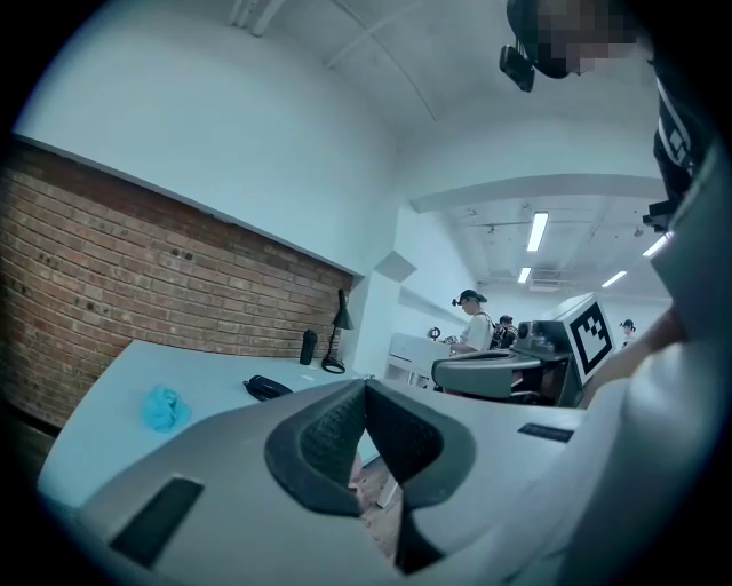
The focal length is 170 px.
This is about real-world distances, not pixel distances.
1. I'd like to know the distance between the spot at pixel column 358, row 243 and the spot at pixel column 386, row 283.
1.3 feet
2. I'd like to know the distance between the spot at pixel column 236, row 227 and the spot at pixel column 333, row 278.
2.3 feet
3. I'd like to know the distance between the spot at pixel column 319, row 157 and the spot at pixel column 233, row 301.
3.3 feet
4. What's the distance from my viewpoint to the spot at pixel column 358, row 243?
4.0 feet
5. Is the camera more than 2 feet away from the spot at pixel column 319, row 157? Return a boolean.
true
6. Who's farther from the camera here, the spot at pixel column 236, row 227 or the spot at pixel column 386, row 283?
the spot at pixel column 386, row 283
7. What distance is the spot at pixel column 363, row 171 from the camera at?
4.0 feet
